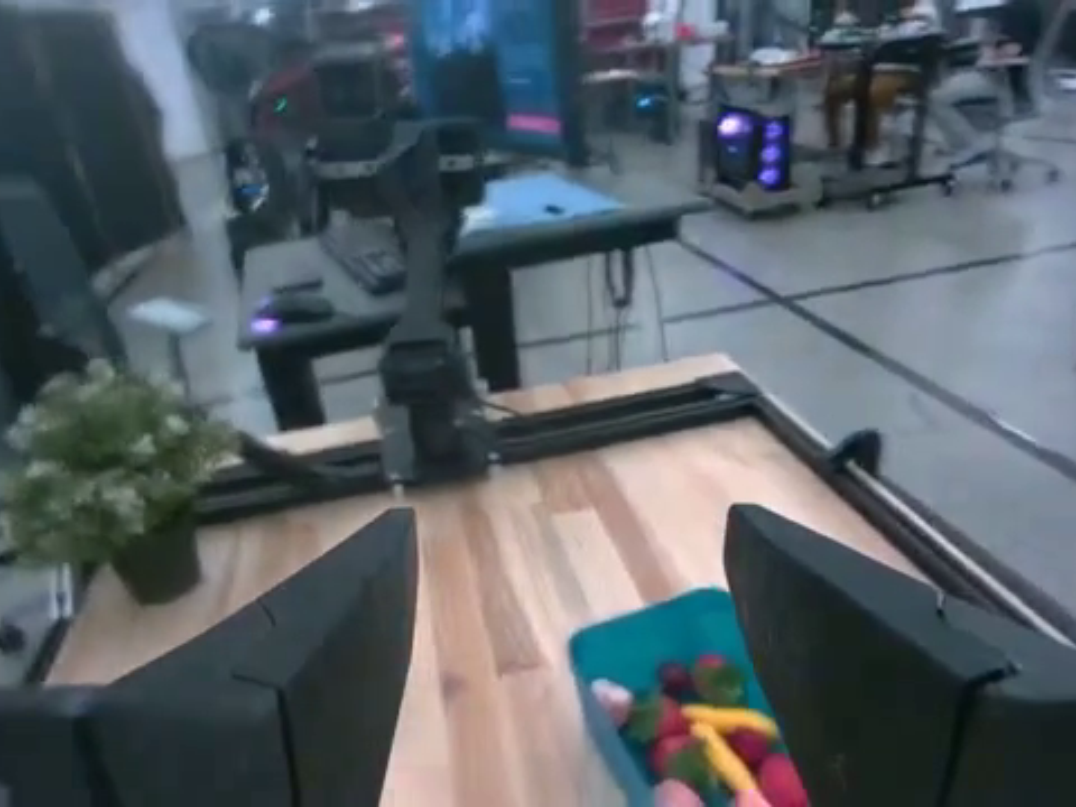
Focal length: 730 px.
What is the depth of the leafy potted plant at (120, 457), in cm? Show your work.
Physical size ≈ 15.8 cm
Edge pixels: (82, 564), (149, 378)
Apparent size = √((149 - 82)² + (564 - 378)²) = 198 px
Depth = focal length · physical size / apparent size = 730 · 15.8 / 198 = 58.3 cm
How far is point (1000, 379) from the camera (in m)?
2.645
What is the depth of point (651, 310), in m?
3.588
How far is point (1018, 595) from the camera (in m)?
0.551
